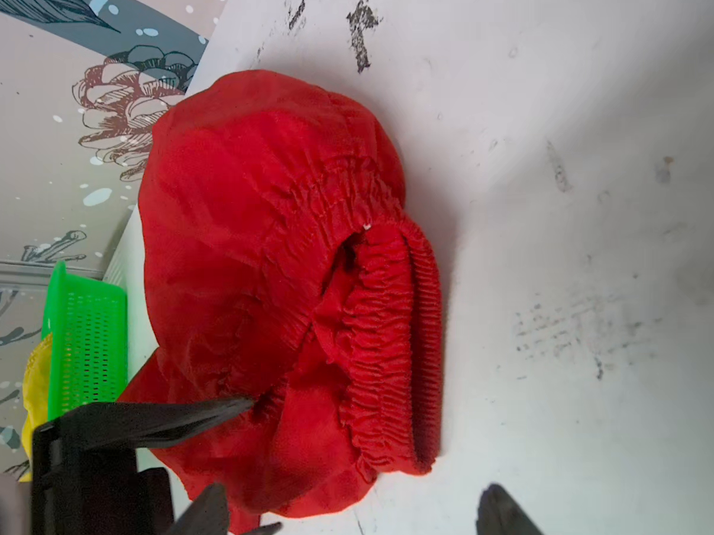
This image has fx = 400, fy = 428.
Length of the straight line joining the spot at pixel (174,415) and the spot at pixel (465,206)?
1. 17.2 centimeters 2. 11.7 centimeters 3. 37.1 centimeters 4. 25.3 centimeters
1

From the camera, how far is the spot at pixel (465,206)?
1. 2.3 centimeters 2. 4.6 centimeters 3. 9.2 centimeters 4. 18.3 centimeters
4

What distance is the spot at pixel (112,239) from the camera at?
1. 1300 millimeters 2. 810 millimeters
2

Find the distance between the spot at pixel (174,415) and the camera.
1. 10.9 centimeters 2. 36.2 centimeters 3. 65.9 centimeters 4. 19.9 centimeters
4

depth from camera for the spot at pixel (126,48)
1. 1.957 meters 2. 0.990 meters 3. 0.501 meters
3

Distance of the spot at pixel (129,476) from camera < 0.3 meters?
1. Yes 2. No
1

